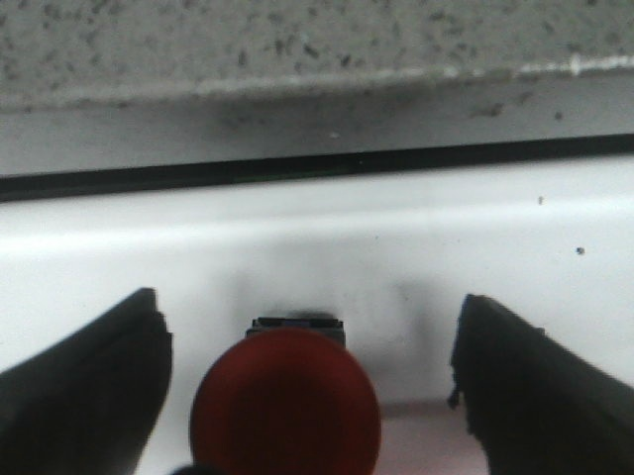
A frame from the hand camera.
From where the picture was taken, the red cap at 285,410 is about 0.098 meters away.
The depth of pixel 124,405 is 0.092 meters.
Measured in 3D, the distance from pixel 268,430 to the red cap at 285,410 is 0.005 meters.
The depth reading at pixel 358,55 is 0.087 meters.
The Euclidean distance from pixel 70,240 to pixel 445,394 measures 0.142 meters.
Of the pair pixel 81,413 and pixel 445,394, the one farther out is pixel 445,394.
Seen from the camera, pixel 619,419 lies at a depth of 0.067 meters.
